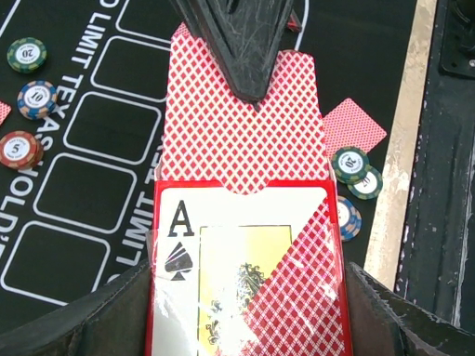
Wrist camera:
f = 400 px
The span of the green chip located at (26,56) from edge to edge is 0.04 m.
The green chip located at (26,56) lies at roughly 0.44 m from the camera.
